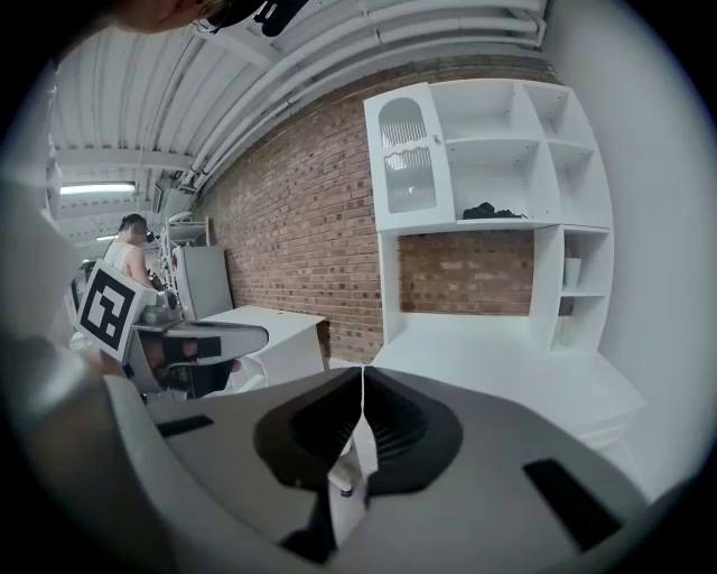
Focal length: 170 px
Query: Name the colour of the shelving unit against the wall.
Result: White
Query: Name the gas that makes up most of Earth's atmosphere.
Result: Nitrogen
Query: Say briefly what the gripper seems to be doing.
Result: Gripping a small pale object
Query: So how far is the surface at (x=456, y=141) from the arched cabinet door located at (x=408, y=150), in metres? Digits only.
Result: 0.189
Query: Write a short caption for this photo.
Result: Gripper facing a desk with shelves
Query: Find the depth of the arched cabinet door located at (x=408, y=150). In metres, please. Digits only.
Result: 0.546
Query: What is the depth separation between the surface at (x=422, y=161) and the surface at (x=410, y=244), the farther of the two, in metres? Digits only.
Result: 0.386
